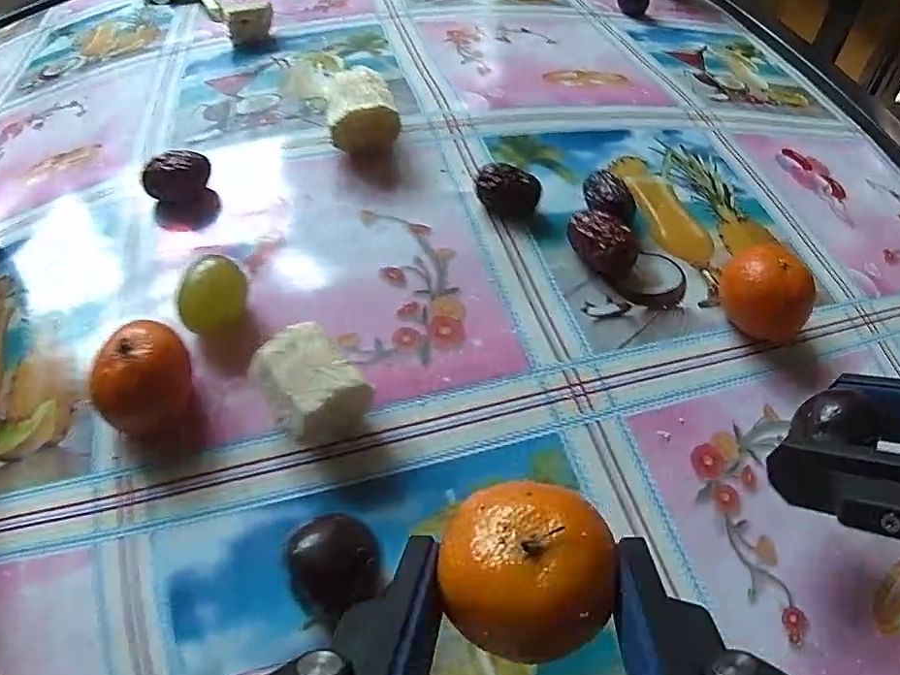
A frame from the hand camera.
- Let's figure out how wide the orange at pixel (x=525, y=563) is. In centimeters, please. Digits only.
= 3.2
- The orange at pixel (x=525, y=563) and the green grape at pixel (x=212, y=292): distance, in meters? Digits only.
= 0.131
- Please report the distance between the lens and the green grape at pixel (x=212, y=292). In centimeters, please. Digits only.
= 16.4
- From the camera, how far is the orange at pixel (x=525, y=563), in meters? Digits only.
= 0.099
